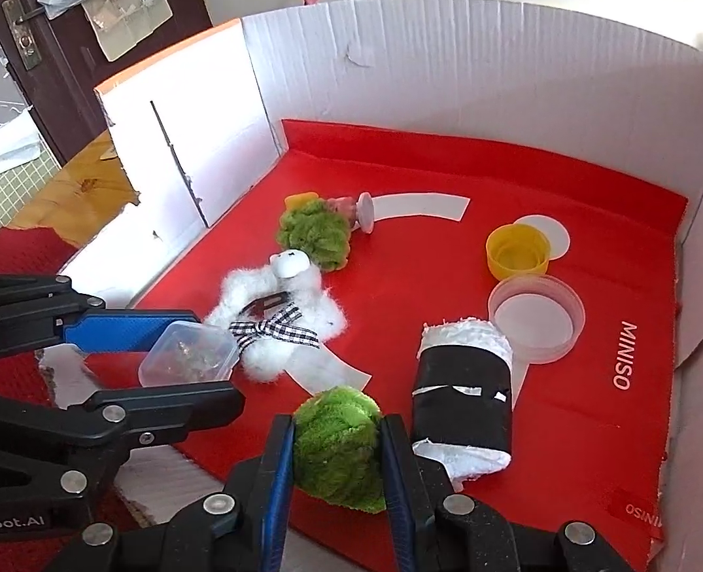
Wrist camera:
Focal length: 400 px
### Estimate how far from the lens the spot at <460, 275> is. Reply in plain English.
Roughly 18.1 centimetres from the viewpoint.

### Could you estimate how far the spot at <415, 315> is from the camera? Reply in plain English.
Around 16.9 centimetres.

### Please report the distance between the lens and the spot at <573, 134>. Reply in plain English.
The camera is 17.3 centimetres from the spot at <573, 134>.

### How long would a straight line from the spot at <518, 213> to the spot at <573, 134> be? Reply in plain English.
5.3 centimetres or so.

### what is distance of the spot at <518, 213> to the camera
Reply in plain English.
Around 20.0 centimetres.

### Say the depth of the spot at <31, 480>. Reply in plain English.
I'd say 6.5 centimetres.

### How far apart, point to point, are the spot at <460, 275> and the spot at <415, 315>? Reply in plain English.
They're about 3.1 centimetres apart.

